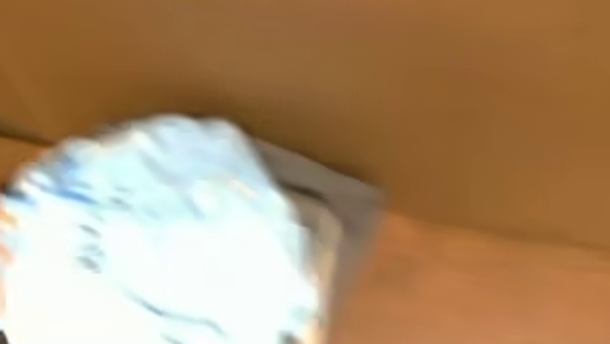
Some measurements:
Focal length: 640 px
The distance between the camera and the shirt seen at (153,266) comes out to 47 cm.
Pixel (163,94) has a depth from the camera of 55 cm.
Looking through the camera, pixel (145,157) is about 50 cm away.
Pixel (370,343) appears at a camera distance of 57 cm.
The Euclidean distance from pixel (540,36) to the shirt seen at (153,266) measures 32 cm.
